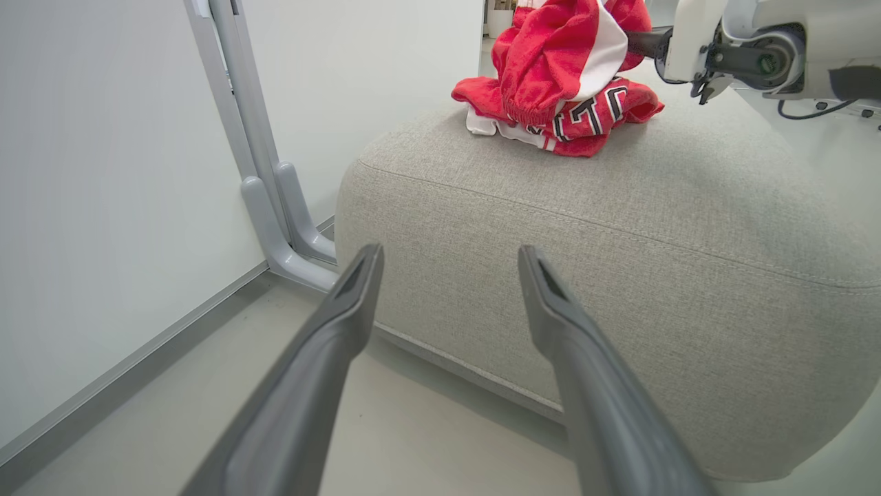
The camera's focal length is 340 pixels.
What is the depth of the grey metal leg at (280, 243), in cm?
53.5
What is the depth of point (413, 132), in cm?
39.5
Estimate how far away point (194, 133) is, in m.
0.436
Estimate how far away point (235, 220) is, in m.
0.527
